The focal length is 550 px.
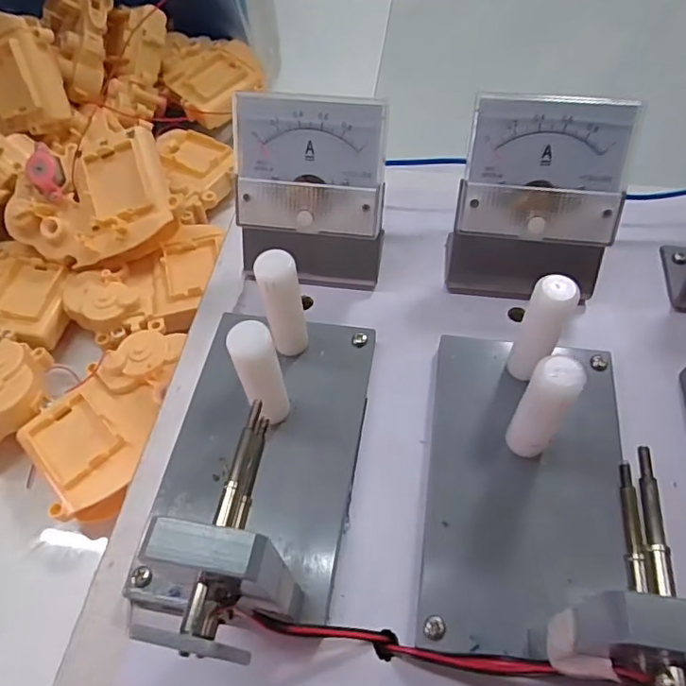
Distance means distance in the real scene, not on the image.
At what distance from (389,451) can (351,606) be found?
0.059 metres

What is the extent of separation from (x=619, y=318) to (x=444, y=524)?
0.131 metres

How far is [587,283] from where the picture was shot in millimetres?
249

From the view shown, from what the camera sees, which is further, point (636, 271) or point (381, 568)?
point (636, 271)

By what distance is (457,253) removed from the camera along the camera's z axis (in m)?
0.248

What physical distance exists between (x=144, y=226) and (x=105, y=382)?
0.094 meters

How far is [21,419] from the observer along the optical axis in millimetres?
280

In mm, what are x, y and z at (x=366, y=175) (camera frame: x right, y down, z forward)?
(10, -72, 234)

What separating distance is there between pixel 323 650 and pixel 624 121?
8.78 inches

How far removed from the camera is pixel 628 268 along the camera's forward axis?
0.266m

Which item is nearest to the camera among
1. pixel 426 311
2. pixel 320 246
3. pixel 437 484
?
pixel 437 484

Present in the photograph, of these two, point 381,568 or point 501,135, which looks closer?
point 381,568

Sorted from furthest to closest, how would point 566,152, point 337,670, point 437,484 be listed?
point 566,152 → point 437,484 → point 337,670

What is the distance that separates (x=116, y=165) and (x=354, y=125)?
6.56 inches

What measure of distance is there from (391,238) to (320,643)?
0.185 m

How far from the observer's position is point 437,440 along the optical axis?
21.1 cm

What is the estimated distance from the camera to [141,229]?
317 mm

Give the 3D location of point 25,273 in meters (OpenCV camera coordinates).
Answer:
(-0.194, -0.042, 0.334)

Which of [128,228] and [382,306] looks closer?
[382,306]

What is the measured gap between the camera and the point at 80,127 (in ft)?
1.242

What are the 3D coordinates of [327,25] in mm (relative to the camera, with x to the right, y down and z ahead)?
(-16, -329, 565)

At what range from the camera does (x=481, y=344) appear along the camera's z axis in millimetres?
232

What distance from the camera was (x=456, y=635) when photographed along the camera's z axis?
17.3cm
